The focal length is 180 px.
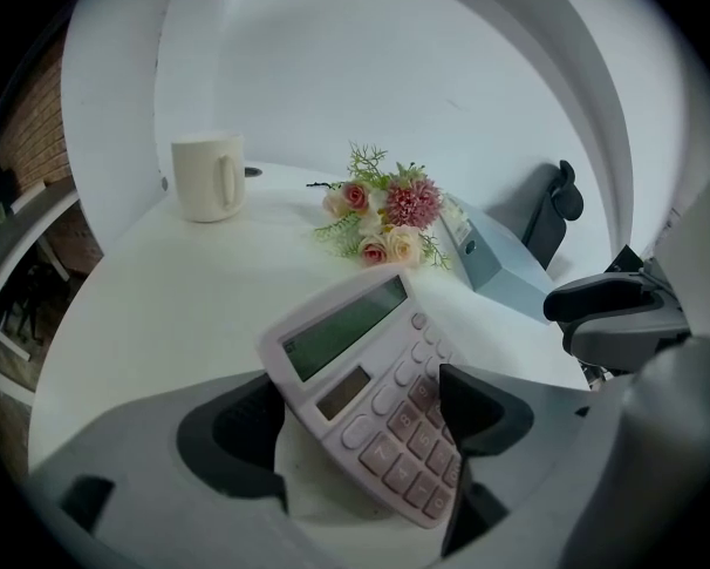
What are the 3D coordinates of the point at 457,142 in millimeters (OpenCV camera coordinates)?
(293, -411, 381)

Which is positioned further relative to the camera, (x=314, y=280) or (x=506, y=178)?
(x=506, y=178)

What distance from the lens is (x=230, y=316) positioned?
0.122 metres

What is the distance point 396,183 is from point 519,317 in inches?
11.90

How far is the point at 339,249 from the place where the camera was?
0.681 feet

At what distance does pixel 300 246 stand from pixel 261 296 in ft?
0.256

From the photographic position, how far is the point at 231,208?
0.597 ft

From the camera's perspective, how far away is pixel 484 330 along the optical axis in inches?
7.49

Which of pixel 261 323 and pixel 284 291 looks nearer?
pixel 261 323

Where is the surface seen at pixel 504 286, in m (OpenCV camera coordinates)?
(0.226, 0.005, 0.219)

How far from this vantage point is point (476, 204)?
541 mm

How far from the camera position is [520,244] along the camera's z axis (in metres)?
0.363

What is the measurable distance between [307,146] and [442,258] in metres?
0.422

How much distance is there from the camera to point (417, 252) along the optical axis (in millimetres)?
176

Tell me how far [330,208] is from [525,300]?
341 mm

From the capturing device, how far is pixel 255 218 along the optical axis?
20.8 cm

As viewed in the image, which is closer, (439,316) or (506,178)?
(439,316)
